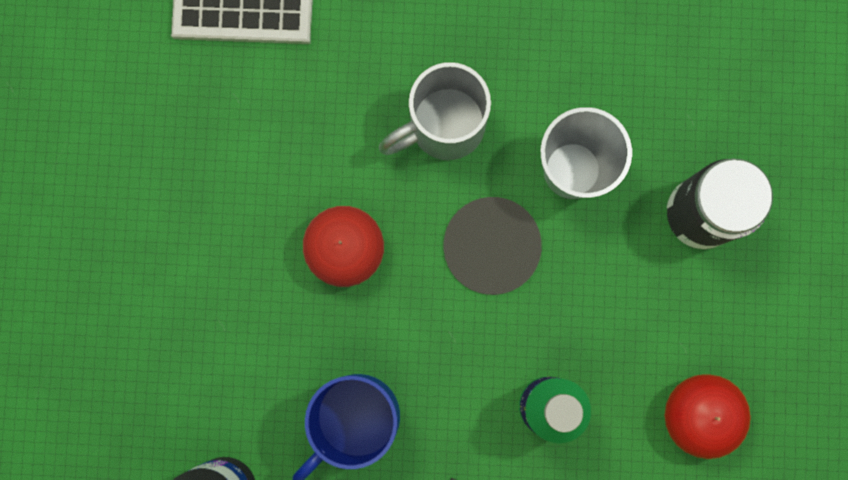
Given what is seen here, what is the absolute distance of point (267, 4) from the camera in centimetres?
117.6

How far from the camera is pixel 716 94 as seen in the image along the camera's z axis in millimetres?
1183

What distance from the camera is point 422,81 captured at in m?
1.098

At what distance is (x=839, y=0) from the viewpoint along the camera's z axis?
1191 millimetres

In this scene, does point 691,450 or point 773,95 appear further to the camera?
point 773,95

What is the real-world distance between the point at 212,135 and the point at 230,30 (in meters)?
0.100

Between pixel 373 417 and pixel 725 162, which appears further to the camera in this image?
pixel 373 417

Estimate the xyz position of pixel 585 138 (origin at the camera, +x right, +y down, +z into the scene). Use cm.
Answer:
(14.8, -9.3, 115.1)

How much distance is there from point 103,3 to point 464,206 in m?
0.396

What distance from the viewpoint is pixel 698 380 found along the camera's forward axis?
110.9cm

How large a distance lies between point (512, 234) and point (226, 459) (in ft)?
1.093

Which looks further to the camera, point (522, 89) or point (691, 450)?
point (522, 89)

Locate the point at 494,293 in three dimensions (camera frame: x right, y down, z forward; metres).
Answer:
(0.066, 0.050, 1.163)

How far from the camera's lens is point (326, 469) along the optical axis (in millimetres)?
1154

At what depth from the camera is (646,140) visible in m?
1.180

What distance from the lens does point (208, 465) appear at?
3.493 feet

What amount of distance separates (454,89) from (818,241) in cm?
36.9
